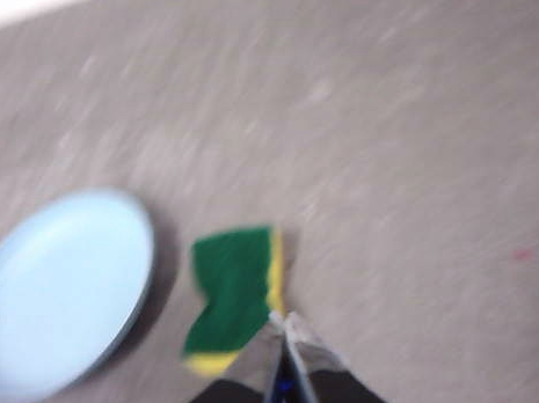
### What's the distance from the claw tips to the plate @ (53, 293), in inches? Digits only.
15.5

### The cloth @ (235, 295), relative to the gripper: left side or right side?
left

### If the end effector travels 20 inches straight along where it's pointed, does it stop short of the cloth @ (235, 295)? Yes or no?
no

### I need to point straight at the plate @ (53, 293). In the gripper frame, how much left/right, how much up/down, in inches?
left by 8.1, down by 5.9

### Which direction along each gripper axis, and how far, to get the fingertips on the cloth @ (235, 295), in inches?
left by 1.3, down by 3.9, forward by 7.9

